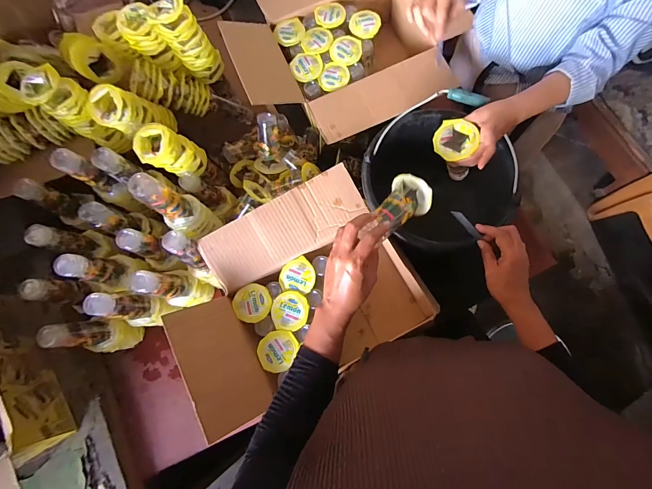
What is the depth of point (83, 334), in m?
0.62
